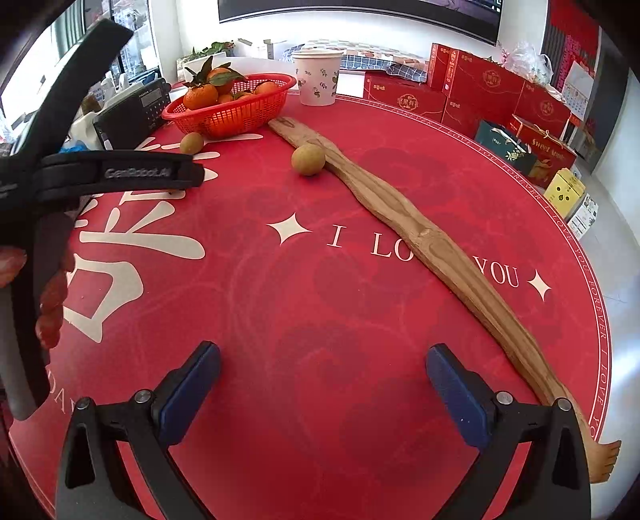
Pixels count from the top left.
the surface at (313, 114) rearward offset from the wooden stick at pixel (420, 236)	0.128 m
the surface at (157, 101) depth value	0.266 m
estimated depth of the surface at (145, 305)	0.127 m
